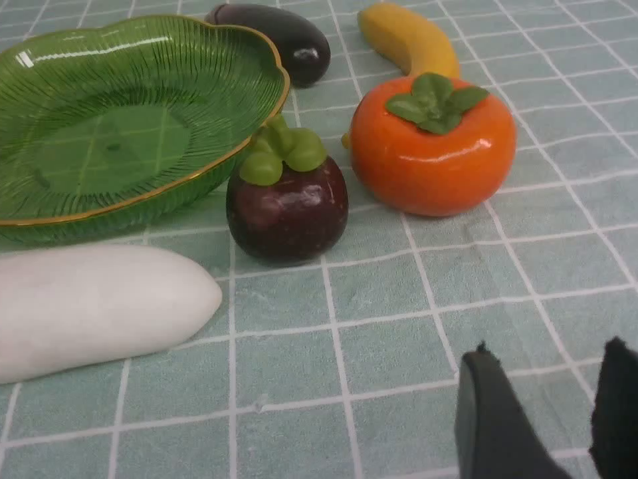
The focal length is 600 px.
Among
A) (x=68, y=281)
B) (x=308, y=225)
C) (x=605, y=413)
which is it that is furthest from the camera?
(x=308, y=225)

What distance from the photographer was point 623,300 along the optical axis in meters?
0.28

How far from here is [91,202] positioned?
1.200 feet

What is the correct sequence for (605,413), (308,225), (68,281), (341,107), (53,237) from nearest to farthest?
(605,413) < (68,281) < (308,225) < (53,237) < (341,107)

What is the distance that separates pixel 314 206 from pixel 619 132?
21.1cm

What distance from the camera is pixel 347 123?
1.346 ft

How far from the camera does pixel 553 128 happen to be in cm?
38.3

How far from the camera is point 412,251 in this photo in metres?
0.31

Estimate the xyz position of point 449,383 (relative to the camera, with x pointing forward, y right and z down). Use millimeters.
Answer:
(253, 55, 60)

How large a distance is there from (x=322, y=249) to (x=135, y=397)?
0.366ft

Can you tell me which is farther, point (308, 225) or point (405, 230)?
point (405, 230)

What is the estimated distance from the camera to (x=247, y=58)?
1.431 ft

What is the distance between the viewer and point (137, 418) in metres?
0.25

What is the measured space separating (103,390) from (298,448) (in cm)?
9.3

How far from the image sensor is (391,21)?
1.482ft

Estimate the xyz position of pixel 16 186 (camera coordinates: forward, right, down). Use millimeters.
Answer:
(385, -192, -34)

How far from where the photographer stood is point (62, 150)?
1.360 ft

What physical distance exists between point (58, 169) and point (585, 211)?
0.32 meters

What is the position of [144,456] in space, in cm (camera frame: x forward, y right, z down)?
(24.0, -7.0, 8.7)

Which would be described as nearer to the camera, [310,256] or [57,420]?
[57,420]

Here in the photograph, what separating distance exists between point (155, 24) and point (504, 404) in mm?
452

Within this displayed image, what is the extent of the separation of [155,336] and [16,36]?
44.4 centimetres

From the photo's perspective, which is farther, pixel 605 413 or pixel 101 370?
pixel 101 370
